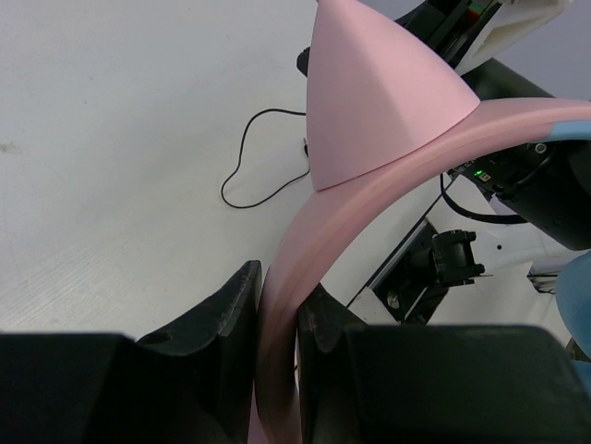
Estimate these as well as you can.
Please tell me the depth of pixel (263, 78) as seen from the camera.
615 mm
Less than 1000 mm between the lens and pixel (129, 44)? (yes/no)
yes
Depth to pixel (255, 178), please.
554 mm
